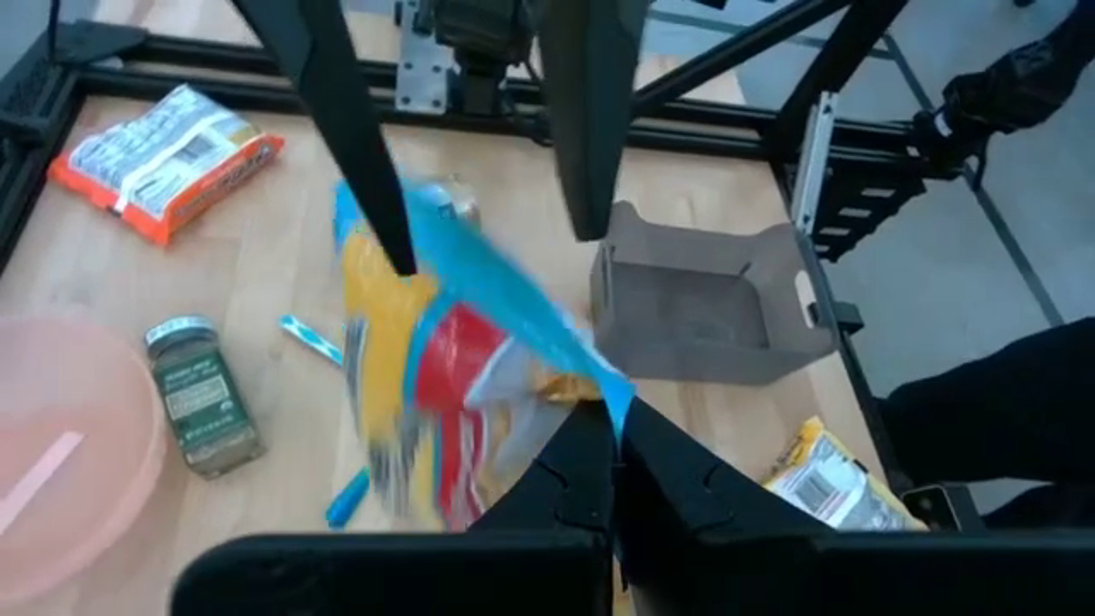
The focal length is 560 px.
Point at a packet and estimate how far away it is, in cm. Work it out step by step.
Pixel: (158, 168)
Edges: (136, 120), (205, 207)
Size in pixels = √((205 − 136)² + (207 − 120)²) = 111 px
True size ≈ 9.8 cm
Depth = focal length × true size / size in pixels = 560 × 9.8 / 111 = 49.4 cm
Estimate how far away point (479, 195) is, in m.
0.554
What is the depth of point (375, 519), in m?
0.387
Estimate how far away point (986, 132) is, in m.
0.663
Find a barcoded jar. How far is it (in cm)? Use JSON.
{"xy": [218, 438], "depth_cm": 35.3}
